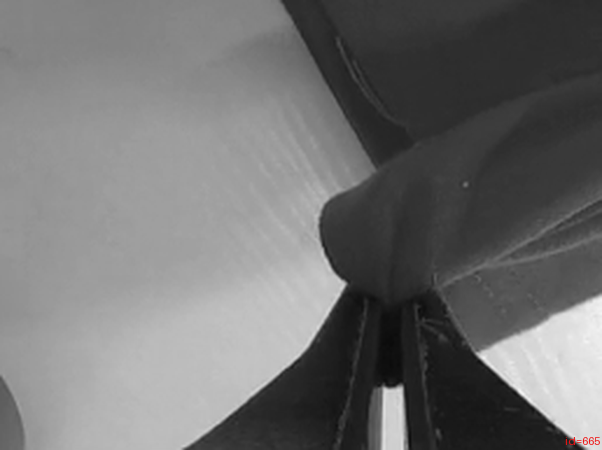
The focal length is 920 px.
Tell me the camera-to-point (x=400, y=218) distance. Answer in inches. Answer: 5.9 in.
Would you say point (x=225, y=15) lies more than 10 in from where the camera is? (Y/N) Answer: N.
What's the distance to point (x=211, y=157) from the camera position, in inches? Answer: 7.7 in.
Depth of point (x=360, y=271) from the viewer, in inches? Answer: 5.7 in.
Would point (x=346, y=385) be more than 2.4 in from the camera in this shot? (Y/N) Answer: Y.
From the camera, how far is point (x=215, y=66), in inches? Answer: 7.2 in.
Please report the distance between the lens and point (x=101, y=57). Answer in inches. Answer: 7.2 in.
